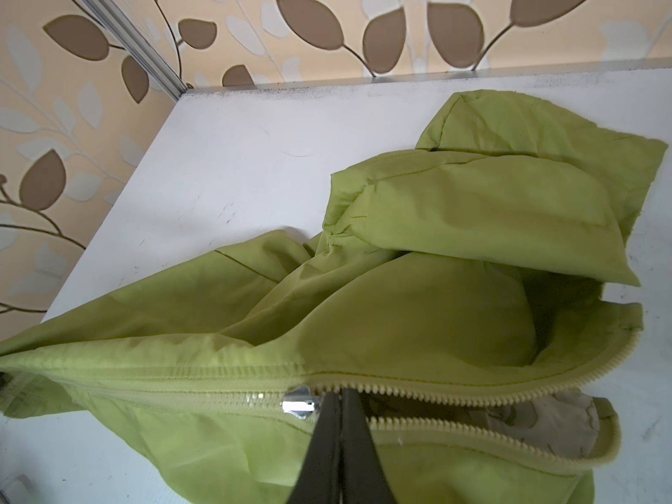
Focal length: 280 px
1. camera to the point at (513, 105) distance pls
That's 29.1cm.
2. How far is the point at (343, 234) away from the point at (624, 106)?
Around 34.8cm, point to point.
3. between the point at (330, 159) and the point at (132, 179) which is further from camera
The point at (132, 179) is further.
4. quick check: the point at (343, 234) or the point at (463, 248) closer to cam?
I'd say the point at (463, 248).
